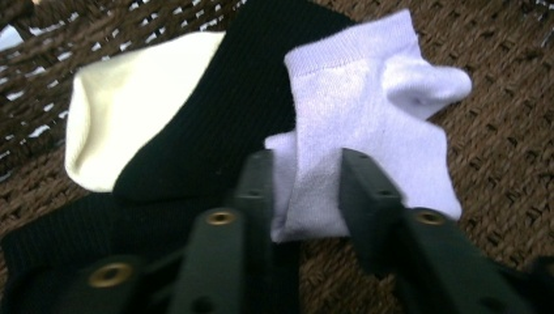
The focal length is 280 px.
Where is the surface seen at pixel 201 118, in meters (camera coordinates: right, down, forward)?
(-0.035, -0.018, 0.131)

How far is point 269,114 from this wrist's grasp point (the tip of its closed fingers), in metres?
0.035

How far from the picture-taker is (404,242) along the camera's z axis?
0.215 ft

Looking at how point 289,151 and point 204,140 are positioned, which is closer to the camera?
point 289,151

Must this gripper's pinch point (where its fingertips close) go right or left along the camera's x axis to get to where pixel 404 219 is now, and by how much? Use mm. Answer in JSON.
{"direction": "right", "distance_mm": 21}

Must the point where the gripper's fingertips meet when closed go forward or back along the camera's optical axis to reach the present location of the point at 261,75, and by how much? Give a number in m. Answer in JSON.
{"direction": "forward", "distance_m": 0.022}

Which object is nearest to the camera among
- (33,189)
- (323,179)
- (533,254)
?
(323,179)

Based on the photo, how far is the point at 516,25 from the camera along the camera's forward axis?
170 millimetres

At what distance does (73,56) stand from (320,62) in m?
0.117

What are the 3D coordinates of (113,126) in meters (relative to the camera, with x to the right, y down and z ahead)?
(-0.083, -0.016, 0.142)

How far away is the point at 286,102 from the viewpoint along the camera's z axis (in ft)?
0.433

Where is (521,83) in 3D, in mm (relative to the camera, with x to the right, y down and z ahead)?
(136, -41, 156)

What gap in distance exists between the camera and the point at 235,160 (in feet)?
0.396

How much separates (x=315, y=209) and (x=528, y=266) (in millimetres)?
107

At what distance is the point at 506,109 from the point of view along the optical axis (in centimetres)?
15.2

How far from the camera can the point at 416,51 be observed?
5.43 inches

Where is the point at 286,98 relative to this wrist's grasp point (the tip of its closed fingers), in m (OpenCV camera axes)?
(-0.005, -0.035, 0.019)

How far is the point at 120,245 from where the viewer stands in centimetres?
10.6

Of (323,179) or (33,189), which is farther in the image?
(33,189)

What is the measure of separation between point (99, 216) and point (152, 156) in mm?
32

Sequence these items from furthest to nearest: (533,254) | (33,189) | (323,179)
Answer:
1. (33,189)
2. (533,254)
3. (323,179)

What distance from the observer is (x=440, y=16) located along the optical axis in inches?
6.93

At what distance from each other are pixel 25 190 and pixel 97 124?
0.187 feet

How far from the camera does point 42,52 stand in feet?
0.414

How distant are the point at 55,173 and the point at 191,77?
91 mm

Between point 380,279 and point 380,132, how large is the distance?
6.6cm
